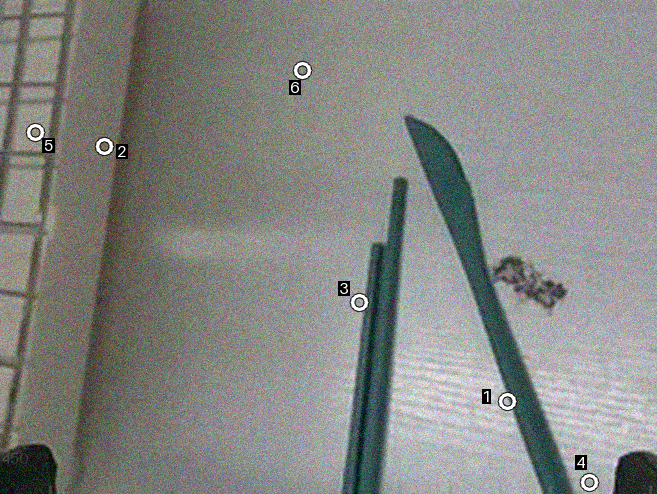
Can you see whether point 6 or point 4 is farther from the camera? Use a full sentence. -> When point 6 and point 4 are compared by camera distance, the farther is point 6.
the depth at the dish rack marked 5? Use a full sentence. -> In this image, the depth of the dish rack marked 5 is roughly 42 cm.
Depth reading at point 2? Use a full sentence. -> Point 2 lies at roughly 43 cm from the camera.
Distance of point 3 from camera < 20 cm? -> No.
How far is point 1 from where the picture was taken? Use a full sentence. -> Measured from the camera, point 1 is 35 cm away.
